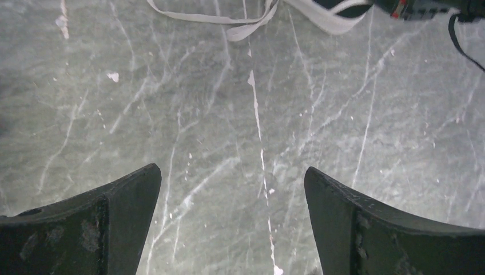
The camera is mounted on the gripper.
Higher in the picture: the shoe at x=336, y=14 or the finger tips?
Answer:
The shoe at x=336, y=14.
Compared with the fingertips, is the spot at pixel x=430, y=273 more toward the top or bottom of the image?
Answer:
Bottom.
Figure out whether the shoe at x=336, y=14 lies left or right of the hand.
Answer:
Right.
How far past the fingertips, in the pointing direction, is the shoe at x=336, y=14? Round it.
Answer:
About 28 centimeters.
